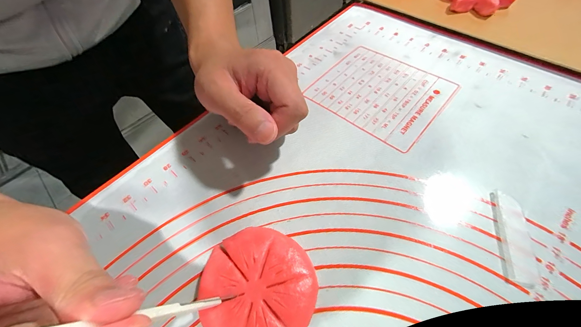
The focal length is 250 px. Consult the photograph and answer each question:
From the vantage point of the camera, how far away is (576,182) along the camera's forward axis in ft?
0.579

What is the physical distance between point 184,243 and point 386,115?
0.199 m

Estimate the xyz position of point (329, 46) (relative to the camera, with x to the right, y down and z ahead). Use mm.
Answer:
(45, -136, 290)

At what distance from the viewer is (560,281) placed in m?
0.149

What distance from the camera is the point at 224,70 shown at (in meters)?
0.183

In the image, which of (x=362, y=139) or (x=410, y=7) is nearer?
(x=362, y=139)

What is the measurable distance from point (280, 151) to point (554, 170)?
0.678 feet

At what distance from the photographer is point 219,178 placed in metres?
0.208

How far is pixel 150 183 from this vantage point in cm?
21.0

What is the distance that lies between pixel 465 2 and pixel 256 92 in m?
0.278

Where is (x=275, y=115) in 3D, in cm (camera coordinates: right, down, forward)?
(-1.1, -3.2, 16.9)

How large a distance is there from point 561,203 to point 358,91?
17.2cm

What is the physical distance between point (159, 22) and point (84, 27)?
5.03 inches

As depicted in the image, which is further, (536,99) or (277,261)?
(536,99)

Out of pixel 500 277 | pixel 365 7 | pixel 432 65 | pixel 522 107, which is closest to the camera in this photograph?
pixel 500 277

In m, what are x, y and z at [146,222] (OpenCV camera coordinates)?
(-0.112, 0.046, 0.192)

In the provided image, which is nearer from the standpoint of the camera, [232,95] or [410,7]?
[232,95]

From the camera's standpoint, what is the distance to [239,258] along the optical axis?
6.35 inches

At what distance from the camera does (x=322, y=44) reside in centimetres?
29.4

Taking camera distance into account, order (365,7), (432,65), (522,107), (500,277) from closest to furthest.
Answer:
1. (500,277)
2. (522,107)
3. (432,65)
4. (365,7)

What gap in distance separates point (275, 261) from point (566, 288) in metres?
0.173

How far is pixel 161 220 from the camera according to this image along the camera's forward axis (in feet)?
0.633

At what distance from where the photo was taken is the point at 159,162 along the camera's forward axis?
0.221 meters
